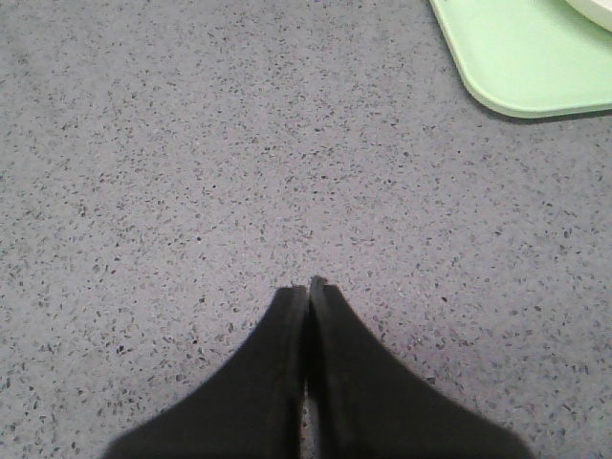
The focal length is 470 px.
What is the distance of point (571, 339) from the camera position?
0.214m

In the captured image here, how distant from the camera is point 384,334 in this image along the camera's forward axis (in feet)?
0.711

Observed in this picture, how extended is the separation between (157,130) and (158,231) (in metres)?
0.069

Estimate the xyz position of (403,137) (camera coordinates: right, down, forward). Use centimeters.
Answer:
(5.6, -4.3, 27.5)

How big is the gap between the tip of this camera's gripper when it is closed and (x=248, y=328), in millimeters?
107

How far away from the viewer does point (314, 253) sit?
238mm

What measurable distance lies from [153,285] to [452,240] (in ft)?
0.494

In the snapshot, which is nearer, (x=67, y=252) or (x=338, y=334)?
(x=338, y=334)

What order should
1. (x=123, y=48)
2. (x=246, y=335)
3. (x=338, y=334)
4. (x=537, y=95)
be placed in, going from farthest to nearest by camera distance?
(x=123, y=48) > (x=537, y=95) > (x=246, y=335) > (x=338, y=334)

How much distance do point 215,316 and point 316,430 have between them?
126mm

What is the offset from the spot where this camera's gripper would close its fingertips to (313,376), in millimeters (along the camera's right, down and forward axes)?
(2, 4, -11)

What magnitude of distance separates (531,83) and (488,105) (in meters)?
0.041

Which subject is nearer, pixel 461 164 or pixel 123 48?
pixel 461 164

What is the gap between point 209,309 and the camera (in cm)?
22.3

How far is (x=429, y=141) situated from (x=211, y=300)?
0.151m

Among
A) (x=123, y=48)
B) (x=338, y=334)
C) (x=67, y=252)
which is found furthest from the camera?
(x=123, y=48)

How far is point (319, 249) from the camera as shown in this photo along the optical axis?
239 mm

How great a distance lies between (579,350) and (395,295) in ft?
0.273

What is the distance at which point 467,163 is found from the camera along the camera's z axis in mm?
265

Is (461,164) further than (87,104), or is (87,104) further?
(87,104)

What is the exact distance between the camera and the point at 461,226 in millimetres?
245

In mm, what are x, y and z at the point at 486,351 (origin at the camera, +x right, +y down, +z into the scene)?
(80, 63, 212)

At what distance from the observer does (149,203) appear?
0.255m

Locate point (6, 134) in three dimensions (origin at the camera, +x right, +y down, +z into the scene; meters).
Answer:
(-0.178, -0.045, 0.282)

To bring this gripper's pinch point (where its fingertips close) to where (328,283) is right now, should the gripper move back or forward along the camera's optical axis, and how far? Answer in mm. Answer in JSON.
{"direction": "forward", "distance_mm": 113}

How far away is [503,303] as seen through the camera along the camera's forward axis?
0.733 feet

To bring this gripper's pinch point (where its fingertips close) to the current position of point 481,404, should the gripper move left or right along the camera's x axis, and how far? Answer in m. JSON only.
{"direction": "right", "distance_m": 0.074}
